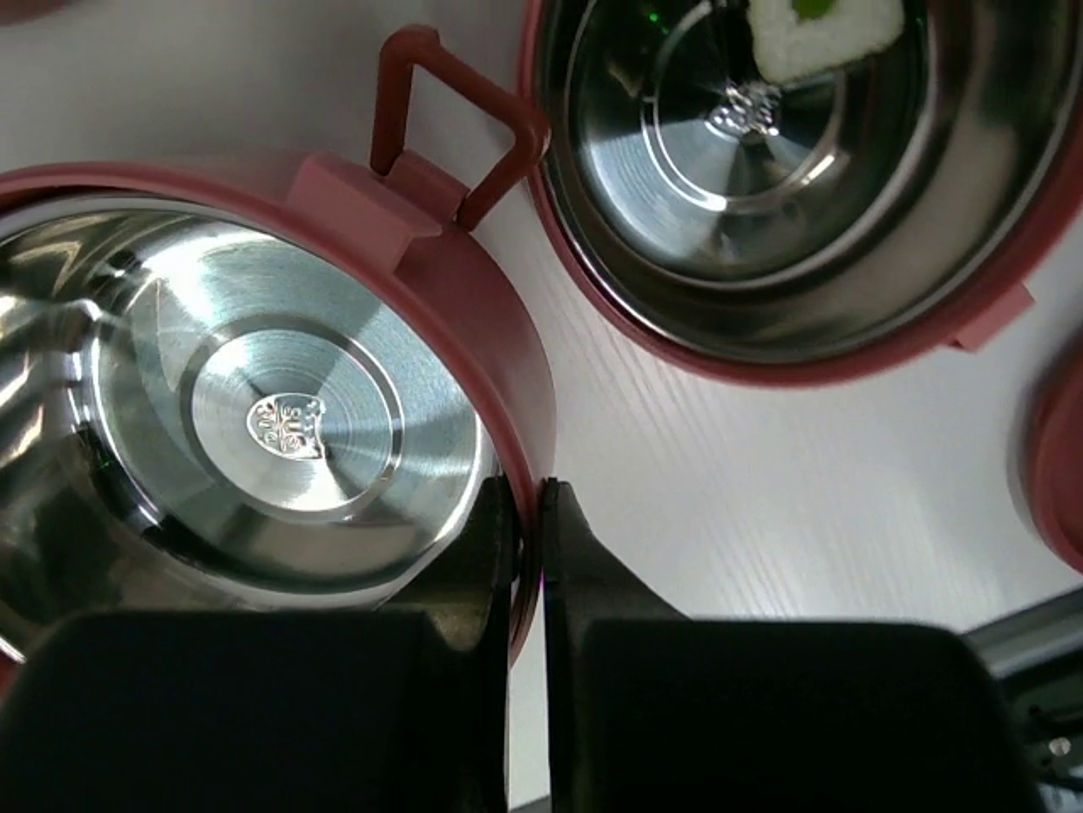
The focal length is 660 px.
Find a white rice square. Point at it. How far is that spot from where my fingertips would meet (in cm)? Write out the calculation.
Where the fingertips would meet: at (535, 498), depth ≈ 14.9 cm
White rice square: at (791, 46), depth ≈ 17.6 cm
Ahead = object depth − fingertip depth = 17.6 − 14.9 = 2.7 cm
Right of the fingertips ≈ 6.9 cm
Down from the fingertips ≈ -11.8 cm
Total distance = √(ahead² + right² + down²) = √(2.7² + 6.9² + (-11.8)²) = 13.9 cm
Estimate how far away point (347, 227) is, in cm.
9.4
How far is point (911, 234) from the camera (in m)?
0.20
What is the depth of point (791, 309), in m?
0.21
